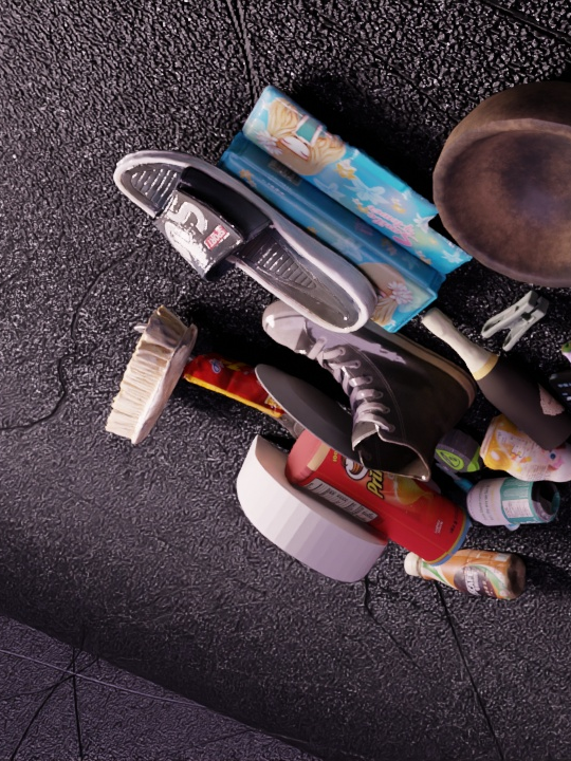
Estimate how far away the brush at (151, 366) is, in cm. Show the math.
Opposite edges: (177, 314), (115, 435)
True size across the view ≈ 16.3 cm
Size in pixels = √((177 - 115)² + (435 - 314)²) = 136 px
Focal length ≈ 970 px
Distance = focal length · true size / size in pixels = 970 · 16.3 / 136 = 116.3 cm
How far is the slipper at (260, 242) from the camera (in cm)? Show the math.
Opposite edges: (122, 157), (357, 329)
True size across the view ≈ 26.2 cm
Size in pixels = √((357 - 122)² + (329 - 157)²) = 291 px
Distance = focal length · true size / size in pixels = 970 · 26.2 / 291 = 87.3 cm
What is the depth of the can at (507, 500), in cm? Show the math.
Opposite edges: (466, 496), (559, 508)
True size across the view ≈ 10.8 cm
Size in pixels = √((559 - 466)² + (508 - 496)²) = 94 px
Distance = focal length · true size / size in pixels = 970 · 10.8 / 94 = 111.4 cm
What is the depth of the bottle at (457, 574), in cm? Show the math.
Opposite edges: (403, 564), (525, 578)
True size across the view ≈ 16.6 cm
Size in pixels = √((525 - 403)² + (578 - 564)²) = 123 px
Distance = focal length · true size / size in pixels = 970 · 16.6 / 123 = 130.9 cm
